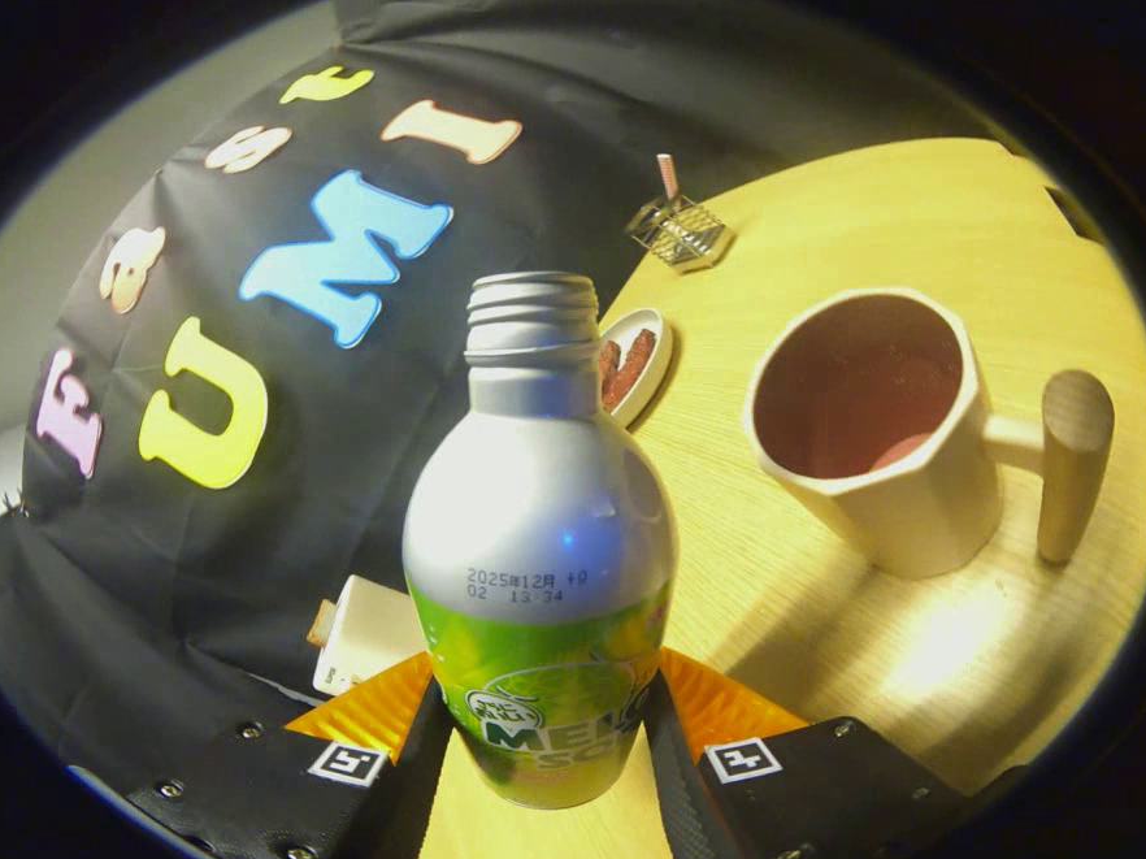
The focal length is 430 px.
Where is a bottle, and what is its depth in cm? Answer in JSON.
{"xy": [539, 525], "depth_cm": 7.7}
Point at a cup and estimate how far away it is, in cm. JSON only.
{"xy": [897, 480], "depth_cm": 8.3}
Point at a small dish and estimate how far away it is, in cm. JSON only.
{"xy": [620, 333], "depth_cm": 57.9}
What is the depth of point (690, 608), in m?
0.27
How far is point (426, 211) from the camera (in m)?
0.61
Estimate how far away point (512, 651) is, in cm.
8.2
